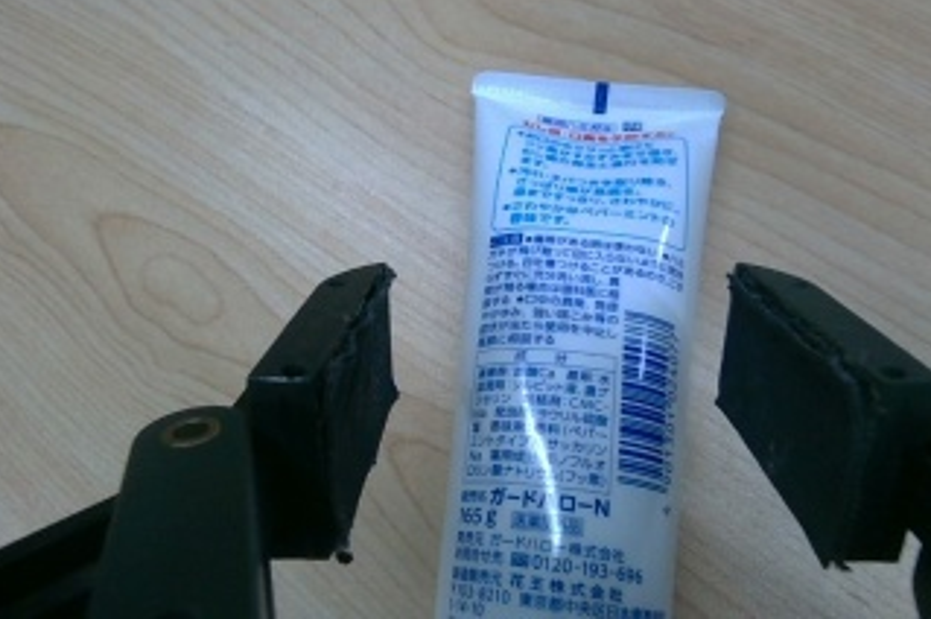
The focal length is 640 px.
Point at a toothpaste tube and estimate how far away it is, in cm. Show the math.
Position in the image: (593, 150)
Edge pixels: (467, 345), (688, 361)
Size in pixels = sqrt((688 - 467)^2 + (361 - 345)^2) = 222 px
True size ≈ 4.7 cm
Distance from the camera = focal length * true size / size in pixels = 640 * 4.7 / 222 = 13.5 cm
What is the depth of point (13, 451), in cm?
14.6
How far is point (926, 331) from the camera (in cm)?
14.1
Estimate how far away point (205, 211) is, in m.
0.162
